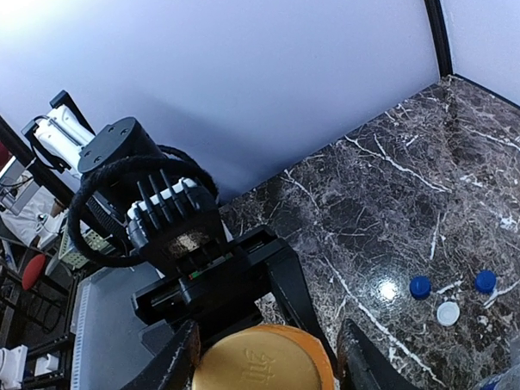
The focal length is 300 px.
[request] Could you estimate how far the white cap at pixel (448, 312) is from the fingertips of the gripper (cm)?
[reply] 34.2 centimetres.
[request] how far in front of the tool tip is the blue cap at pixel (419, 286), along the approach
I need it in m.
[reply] 0.198 metres.
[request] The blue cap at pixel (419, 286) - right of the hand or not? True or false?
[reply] True.
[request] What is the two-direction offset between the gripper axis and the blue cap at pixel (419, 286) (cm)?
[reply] Right: 20.9 centimetres; down: 19.3 centimetres.
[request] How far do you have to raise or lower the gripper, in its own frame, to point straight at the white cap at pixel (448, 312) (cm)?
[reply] Down: 19.8 centimetres.
